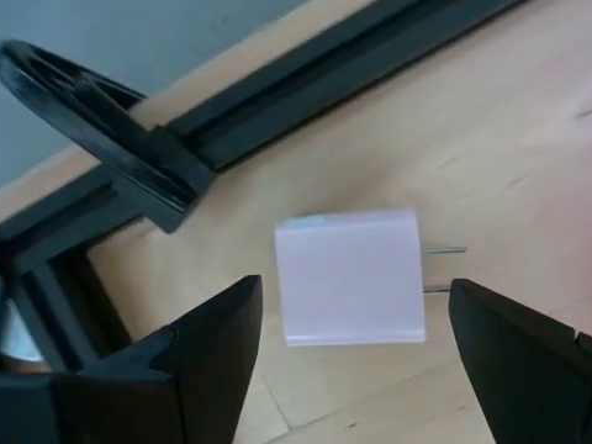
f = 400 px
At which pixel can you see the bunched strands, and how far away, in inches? I can't tell, because I don't see any bunched strands.
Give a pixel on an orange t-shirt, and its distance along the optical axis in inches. I can't answer that: there isn't an orange t-shirt in the photo.
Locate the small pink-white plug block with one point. (352, 276)
